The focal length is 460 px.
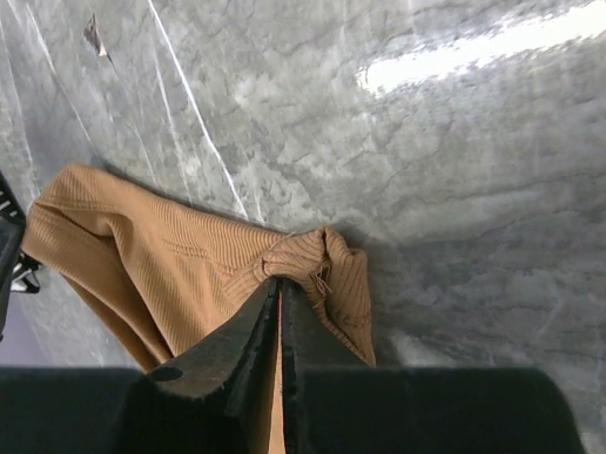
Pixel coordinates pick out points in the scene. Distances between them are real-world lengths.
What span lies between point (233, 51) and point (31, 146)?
22.5 cm

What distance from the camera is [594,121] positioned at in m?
0.08

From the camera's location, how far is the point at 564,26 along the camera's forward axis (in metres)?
0.08

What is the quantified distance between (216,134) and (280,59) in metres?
0.04

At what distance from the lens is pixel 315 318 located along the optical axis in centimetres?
10.6

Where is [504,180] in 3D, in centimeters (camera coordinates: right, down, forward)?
(4.1, -1.0, 9.5)

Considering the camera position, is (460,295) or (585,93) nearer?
(585,93)

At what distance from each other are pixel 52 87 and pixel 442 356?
22.6 cm

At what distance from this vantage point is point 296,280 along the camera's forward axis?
13.9 cm

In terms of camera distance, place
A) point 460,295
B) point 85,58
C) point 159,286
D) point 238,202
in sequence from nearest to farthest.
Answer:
point 460,295
point 238,202
point 85,58
point 159,286

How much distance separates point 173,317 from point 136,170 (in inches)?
2.84

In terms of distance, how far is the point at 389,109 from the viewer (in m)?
0.11

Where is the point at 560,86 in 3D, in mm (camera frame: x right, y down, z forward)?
(46, -25, 82)

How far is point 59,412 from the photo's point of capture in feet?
0.10

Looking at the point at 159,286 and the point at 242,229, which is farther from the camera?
the point at 159,286

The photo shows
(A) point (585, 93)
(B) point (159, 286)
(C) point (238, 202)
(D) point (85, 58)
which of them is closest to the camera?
(A) point (585, 93)

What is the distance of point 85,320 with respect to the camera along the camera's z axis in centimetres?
38.7

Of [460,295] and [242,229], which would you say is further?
[242,229]

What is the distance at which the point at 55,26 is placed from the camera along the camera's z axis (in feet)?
0.67

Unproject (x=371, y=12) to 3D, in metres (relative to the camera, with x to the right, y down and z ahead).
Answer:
(0.015, -0.047, 0.100)

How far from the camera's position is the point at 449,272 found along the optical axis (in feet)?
0.37

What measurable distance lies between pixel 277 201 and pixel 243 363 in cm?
7.5

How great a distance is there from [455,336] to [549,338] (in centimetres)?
2.4
